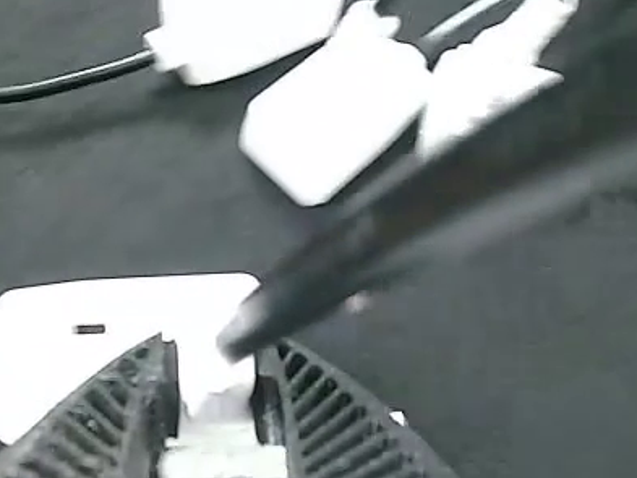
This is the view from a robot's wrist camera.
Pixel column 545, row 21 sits 18.5 cm from the camera.
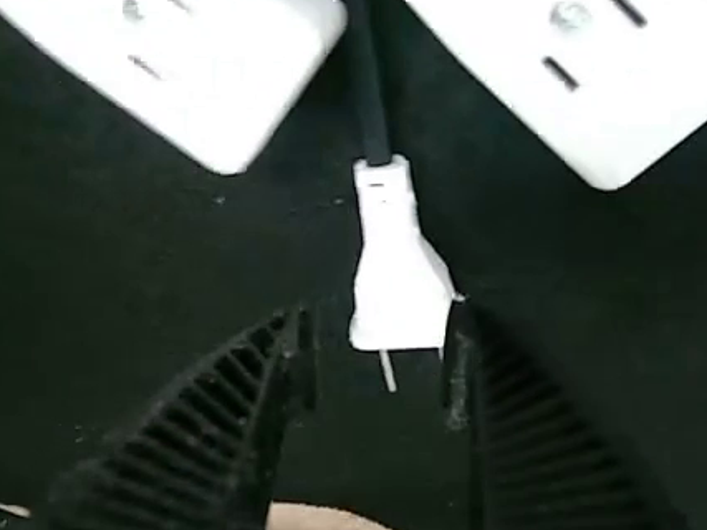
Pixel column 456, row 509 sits 19.9 cm from the camera.
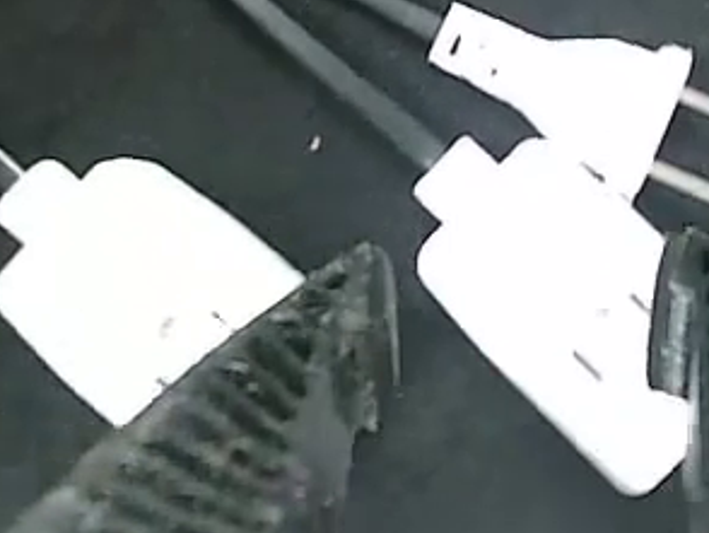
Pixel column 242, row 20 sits 17.1 cm from the camera.
